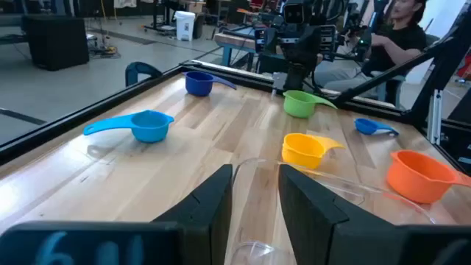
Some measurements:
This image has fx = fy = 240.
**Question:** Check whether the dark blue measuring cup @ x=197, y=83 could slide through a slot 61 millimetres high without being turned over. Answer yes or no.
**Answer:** yes

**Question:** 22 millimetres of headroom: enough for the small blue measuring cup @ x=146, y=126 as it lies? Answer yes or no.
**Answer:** no

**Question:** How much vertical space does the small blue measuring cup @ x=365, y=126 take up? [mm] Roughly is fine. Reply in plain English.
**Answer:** As it sits, the small blue measuring cup @ x=365, y=126 is 20 millimetres tall.

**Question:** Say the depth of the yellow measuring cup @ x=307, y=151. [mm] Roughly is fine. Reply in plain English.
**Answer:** The range from the camera to the yellow measuring cup @ x=307, y=151 is 428 millimetres.

